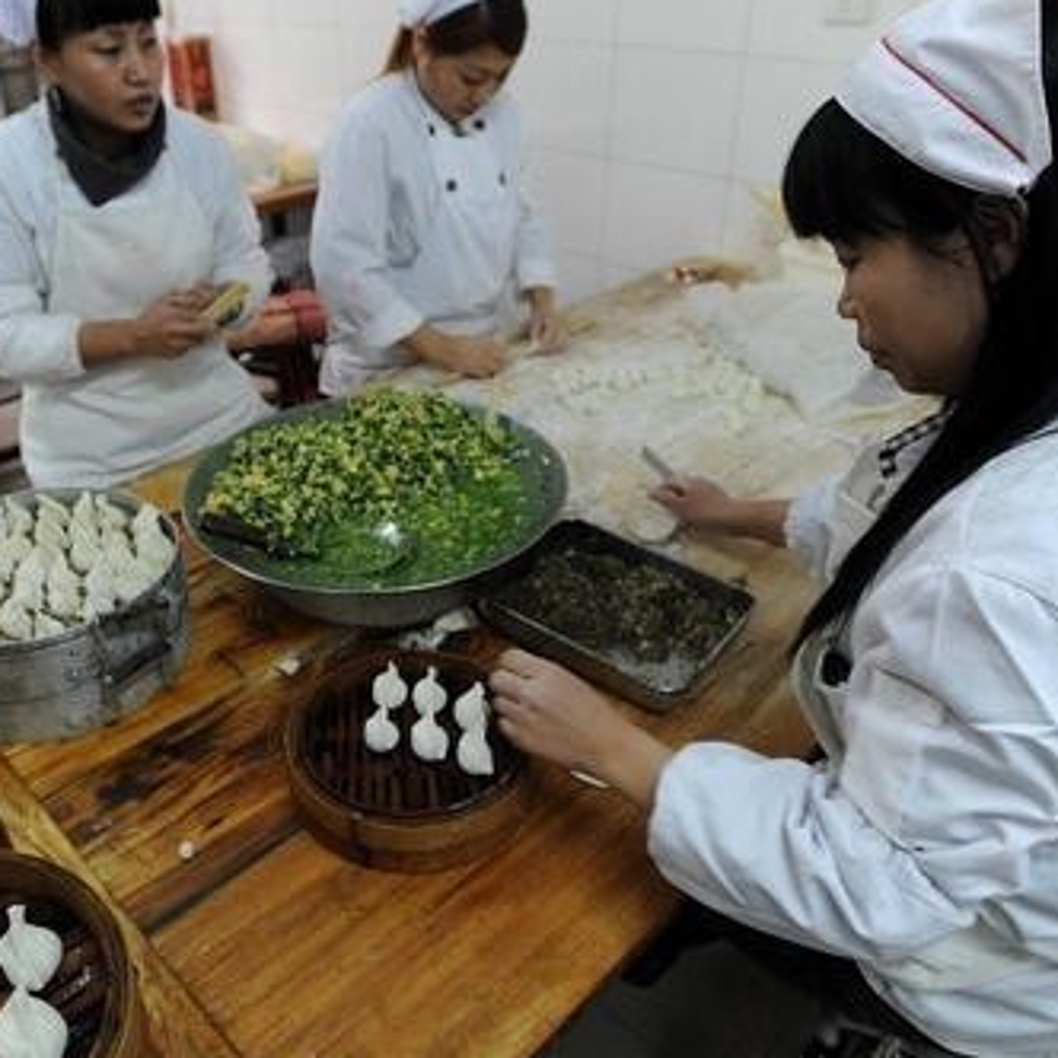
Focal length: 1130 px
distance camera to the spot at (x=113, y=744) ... 108.9 centimeters.
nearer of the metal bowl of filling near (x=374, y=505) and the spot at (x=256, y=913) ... The spot at (x=256, y=913).
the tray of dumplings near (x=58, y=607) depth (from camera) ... 107.9 centimeters.
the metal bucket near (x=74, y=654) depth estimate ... 104.3 centimeters.
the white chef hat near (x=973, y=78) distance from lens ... 80.0 centimeters.
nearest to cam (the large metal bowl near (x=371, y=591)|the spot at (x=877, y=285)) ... The spot at (x=877, y=285).
